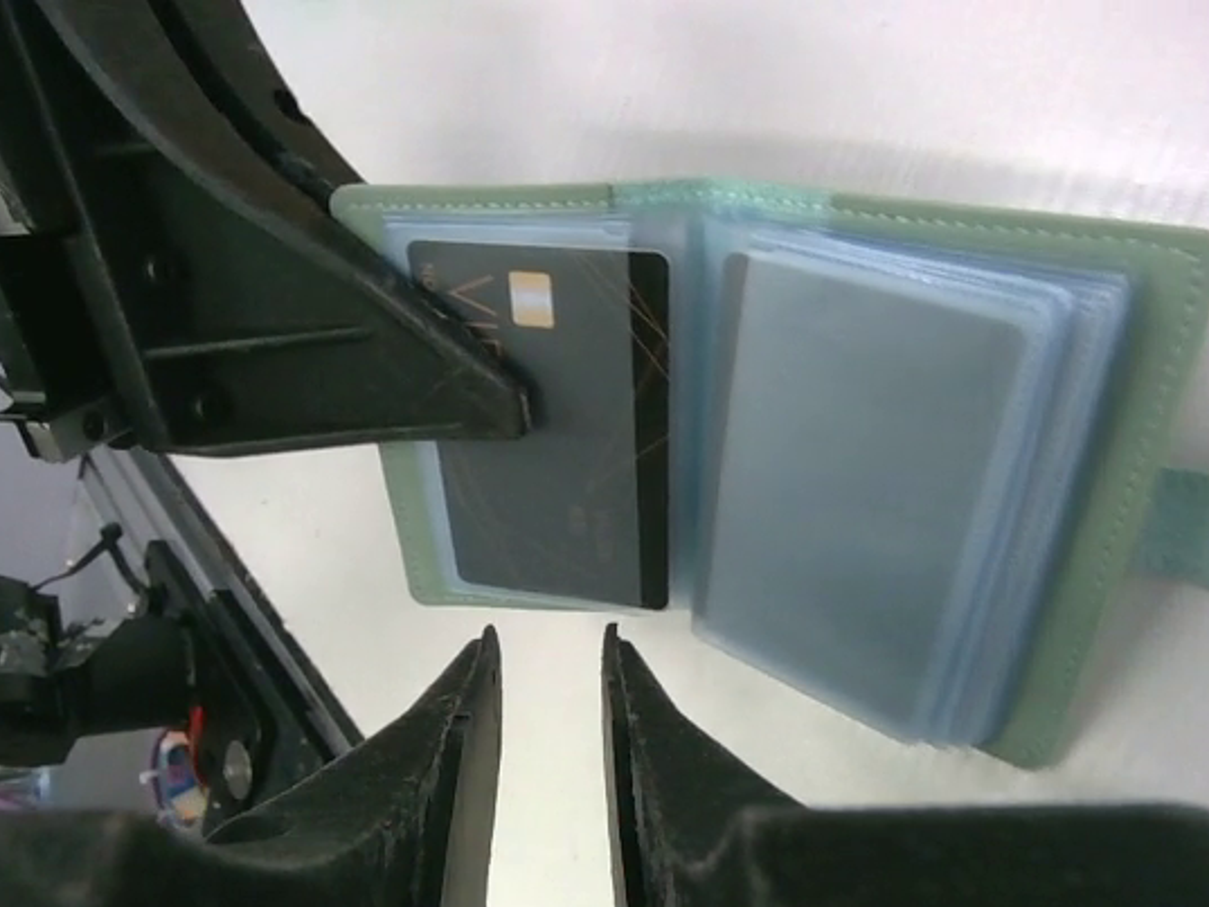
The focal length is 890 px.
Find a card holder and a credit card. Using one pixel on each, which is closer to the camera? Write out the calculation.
Card holder: at (924, 394), depth ≈ 13.8 cm
Credit card: at (552, 512), depth ≈ 19.7 cm
Comparison: 13.8 < 19.7
Closer to the camera: card holder
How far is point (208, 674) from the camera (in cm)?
47.3
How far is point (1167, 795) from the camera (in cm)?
15.7
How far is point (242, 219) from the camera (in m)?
0.173
